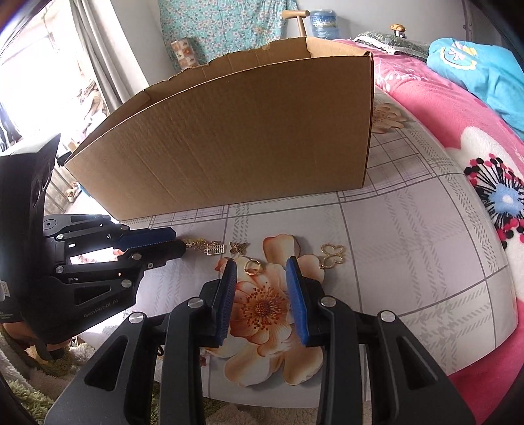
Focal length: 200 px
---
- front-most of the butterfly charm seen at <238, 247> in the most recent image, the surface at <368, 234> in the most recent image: surface at <368, 234> in the most recent image
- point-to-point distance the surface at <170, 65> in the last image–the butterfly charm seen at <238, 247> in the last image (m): 2.269
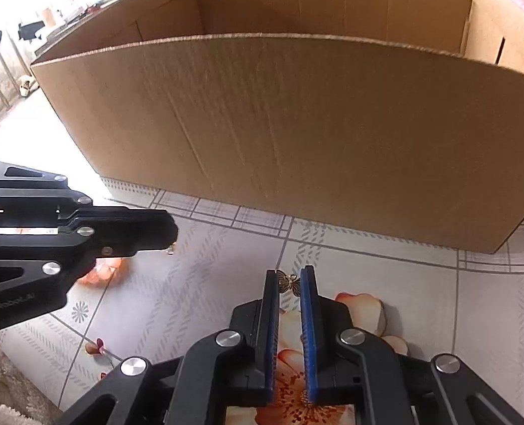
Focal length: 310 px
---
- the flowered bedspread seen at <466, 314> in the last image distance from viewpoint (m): 0.128
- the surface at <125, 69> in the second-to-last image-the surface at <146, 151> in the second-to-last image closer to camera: surface at <146, 151> in the second-to-last image
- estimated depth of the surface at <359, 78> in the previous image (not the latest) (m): 0.084
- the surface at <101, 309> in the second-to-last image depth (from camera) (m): 0.077
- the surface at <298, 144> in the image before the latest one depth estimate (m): 0.128
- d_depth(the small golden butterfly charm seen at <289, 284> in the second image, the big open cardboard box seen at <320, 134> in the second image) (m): 0.042
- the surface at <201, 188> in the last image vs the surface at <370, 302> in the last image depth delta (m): 0.044
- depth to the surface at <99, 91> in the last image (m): 0.141
